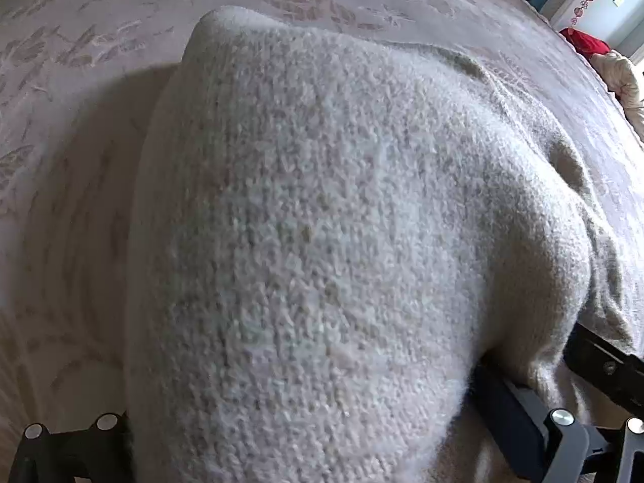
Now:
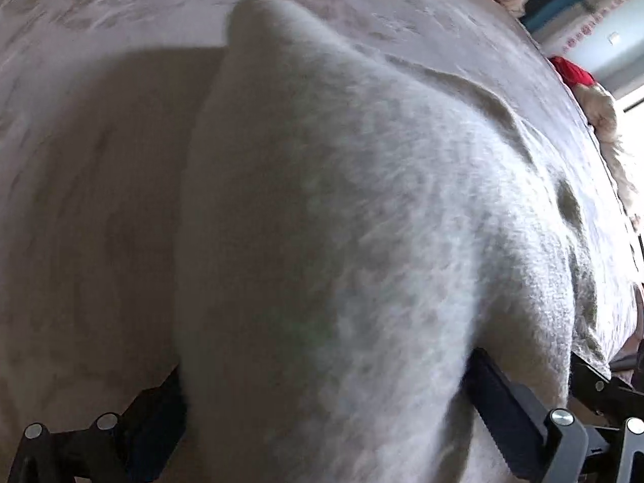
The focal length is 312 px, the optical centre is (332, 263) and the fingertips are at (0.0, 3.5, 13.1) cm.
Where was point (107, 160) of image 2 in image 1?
[111, 171]
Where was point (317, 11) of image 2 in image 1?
[302, 13]
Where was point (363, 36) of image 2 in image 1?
[351, 29]
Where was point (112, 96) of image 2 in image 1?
[112, 121]
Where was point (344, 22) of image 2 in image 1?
[331, 19]
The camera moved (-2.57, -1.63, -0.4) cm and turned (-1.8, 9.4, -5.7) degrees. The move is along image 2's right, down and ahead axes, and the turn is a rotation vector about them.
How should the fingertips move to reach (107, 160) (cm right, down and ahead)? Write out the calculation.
Match in image 1: (111, 171)
Lens distortion: too large to triangulate
Depth ≈ 11.1 cm
Right of the camera ≈ -10.5 cm
Down from the camera ≈ -4.8 cm
Offset = (right, down, depth) - fingertips = (-10.5, -4.8, 11.1) - (0.0, 3.5, 13.1) = (-10.5, -8.3, -2.0) cm
Between the fingers? no
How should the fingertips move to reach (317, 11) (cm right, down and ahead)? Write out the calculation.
Match in image 1: (302, 13)
Lens distortion: large, but it mostly cancels out here
Without the rotation = (302, 13) rotated by (1.8, -9.4, 5.7) degrees = (275, -14)
Shift in x = 275 - 317 = -42 px
Pixels from centre = 275 - 332 = -57 px
Depth = (focal length · move right - pixels from centre · move ahead) / shift = (312 · (-2.57) - (-57) · (-0.4)) / (-42) = (-801.84 - 22.8) / (-42) = -824.64 / (-42) = 19.6 cm
Right of the camera ≈ -1.2 cm
Down from the camera ≈ -21.0 cm
Offset = (right, down, depth) - fingertips = (-1.2, -21.0, 19.6) - (0.0, 3.5, 13.1) = (-1.2, -24.5, 6.5) cm
Between the fingers? no
